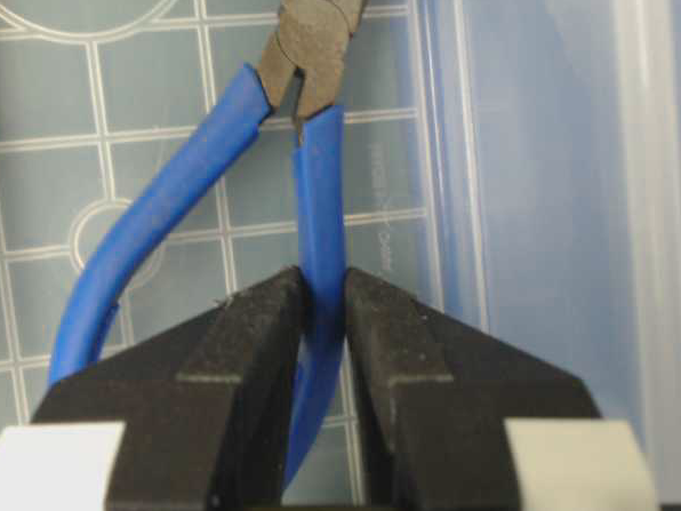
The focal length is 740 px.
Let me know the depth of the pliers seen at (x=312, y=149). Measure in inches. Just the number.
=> 5.4
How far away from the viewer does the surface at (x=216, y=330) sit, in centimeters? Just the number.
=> 10.9
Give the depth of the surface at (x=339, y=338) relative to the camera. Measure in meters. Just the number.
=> 0.145
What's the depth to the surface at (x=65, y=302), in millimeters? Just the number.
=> 175
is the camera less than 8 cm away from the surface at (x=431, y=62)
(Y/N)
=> N
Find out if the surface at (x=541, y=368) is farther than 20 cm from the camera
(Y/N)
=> N
